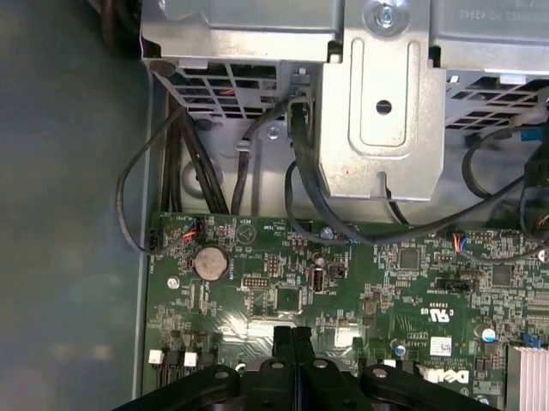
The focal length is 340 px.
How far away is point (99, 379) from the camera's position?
0.166m

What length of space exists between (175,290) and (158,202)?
5.9 cm

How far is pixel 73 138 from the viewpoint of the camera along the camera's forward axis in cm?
13.3

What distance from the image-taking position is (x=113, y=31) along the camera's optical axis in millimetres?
145

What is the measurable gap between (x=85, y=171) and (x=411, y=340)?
0.667ft

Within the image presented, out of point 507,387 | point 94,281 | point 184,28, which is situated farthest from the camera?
point 507,387

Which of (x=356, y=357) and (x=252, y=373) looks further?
(x=356, y=357)

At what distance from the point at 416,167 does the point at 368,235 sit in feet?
0.279

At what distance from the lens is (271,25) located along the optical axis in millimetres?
134

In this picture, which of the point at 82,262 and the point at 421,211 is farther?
the point at 421,211

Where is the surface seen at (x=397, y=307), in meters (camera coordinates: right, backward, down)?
(0.078, -0.211, 0.061)

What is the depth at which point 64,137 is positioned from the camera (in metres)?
0.127

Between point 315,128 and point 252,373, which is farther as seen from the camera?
point 315,128

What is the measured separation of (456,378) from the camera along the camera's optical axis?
0.209 metres

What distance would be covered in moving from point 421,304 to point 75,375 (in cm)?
19.0

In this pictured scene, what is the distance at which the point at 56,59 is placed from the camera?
11.9 centimetres

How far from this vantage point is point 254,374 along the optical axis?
11.0cm

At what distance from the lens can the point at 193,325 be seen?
0.213 meters

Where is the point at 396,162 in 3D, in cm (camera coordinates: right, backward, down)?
(4.8, -13.1, -1.8)

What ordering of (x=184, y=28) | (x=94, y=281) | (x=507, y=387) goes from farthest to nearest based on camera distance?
(x=507, y=387), (x=94, y=281), (x=184, y=28)

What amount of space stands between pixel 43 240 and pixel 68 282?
26 millimetres

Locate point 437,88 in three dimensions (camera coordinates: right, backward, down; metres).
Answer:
(0.065, -0.132, -0.047)

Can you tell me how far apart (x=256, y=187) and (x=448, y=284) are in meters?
0.134
